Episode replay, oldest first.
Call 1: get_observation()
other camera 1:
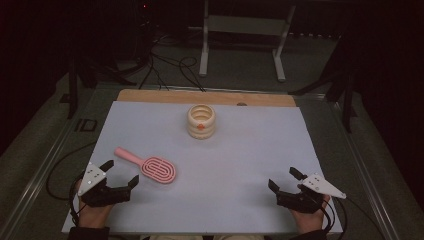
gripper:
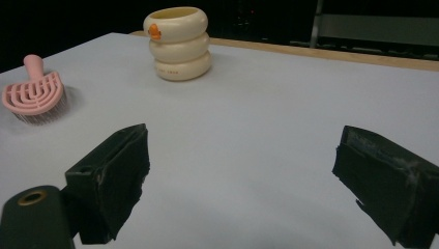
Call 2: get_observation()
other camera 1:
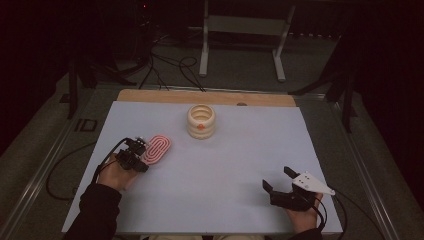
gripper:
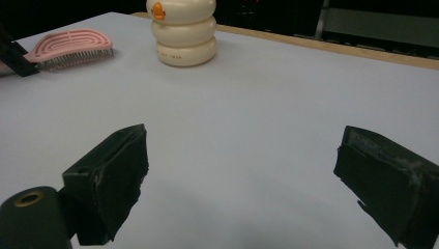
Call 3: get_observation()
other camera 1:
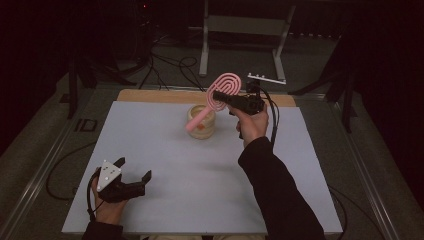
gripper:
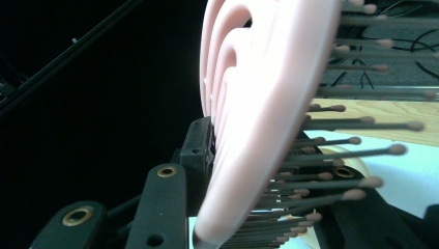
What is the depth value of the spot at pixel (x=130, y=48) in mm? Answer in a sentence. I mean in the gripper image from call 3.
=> In camera coordinates, the spot at pixel (x=130, y=48) has a depth of 1017 millimeters.
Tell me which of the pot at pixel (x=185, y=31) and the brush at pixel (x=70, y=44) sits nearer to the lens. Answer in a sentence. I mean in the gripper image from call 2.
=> In the comparison between the pot at pixel (x=185, y=31) and the brush at pixel (x=70, y=44), the closer to the camera is the pot.
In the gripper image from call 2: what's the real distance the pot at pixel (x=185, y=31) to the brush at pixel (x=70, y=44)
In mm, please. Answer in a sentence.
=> The Euclidean distance from the pot at pixel (x=185, y=31) to the brush at pixel (x=70, y=44) measures 204 millimeters.
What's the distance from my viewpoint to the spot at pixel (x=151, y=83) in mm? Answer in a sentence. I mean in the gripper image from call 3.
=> The distance between the lens and the spot at pixel (x=151, y=83) is 1091 millimeters.
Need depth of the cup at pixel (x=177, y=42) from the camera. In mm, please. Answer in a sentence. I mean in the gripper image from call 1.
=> The distance between the lens and the cup at pixel (x=177, y=42) is 340 millimeters.
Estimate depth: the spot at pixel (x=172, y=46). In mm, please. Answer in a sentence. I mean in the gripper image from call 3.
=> From the lens, the spot at pixel (x=172, y=46) is about 1124 millimeters away.
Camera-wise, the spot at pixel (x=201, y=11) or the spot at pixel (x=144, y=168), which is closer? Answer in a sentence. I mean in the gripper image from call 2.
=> Looking at the spot at pixel (x=201, y=11) and the spot at pixel (x=144, y=168), what sits nearer the lens is the spot at pixel (x=144, y=168).
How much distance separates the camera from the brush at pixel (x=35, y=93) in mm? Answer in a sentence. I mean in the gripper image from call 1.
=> The estimated depth of the brush at pixel (x=35, y=93) from the camera is 321 millimeters.
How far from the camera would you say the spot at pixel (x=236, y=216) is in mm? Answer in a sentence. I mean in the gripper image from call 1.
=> Relative to the camera, the spot at pixel (x=236, y=216) sits at a depth of 184 millimeters.
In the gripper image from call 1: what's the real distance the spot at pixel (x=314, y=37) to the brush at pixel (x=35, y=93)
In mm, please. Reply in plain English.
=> Straight-line distance, the spot at pixel (x=314, y=37) to the brush at pixel (x=35, y=93): 1661 millimeters.
